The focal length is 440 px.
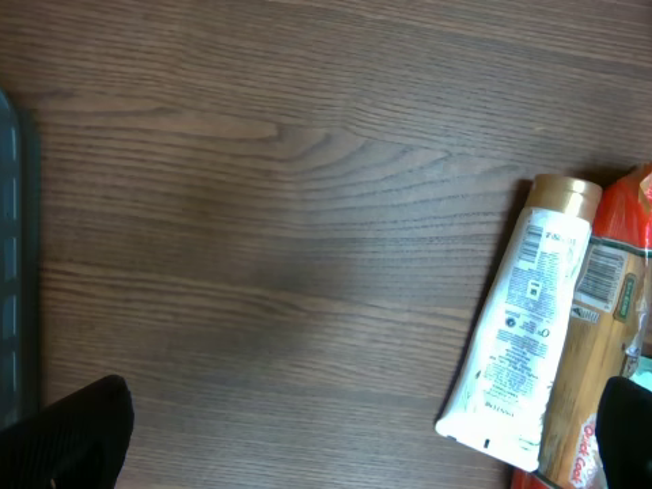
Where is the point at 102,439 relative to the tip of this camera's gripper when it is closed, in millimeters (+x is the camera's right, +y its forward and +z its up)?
(-49, -7, -4)

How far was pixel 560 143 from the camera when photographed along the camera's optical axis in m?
0.33

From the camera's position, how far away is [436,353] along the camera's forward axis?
0.34 metres

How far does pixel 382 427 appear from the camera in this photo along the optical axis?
0.35 m

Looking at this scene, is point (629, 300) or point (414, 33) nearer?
point (629, 300)

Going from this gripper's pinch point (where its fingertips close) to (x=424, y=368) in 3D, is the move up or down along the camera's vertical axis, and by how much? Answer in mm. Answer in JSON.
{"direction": "down", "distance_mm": 64}

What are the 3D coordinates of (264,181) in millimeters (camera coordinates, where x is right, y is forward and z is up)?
(-45, 333, 47)

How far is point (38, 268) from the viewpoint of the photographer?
13.15 inches

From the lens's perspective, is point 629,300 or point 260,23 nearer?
point 629,300

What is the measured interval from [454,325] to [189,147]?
0.24m

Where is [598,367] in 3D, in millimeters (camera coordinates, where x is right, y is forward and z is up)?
(189, 291, -85)

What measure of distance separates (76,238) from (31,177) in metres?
0.05

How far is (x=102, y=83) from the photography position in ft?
1.07

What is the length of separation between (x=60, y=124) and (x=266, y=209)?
159 millimetres

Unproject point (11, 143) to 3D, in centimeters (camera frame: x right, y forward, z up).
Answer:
(-19.7, 29.0, 6.4)

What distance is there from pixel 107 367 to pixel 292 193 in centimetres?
19.0

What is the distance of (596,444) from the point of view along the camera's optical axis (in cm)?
8.1

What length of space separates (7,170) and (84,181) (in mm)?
52

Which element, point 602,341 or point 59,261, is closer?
point 602,341

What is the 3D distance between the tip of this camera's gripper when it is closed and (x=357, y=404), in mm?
266

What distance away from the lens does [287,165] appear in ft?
1.09

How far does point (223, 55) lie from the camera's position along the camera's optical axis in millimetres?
327

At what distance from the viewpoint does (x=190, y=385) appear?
0.34 meters

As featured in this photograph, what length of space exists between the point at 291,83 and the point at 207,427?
0.879 ft

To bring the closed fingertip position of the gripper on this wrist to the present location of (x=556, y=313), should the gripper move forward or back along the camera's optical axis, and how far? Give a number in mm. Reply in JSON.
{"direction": "forward", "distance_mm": 200}
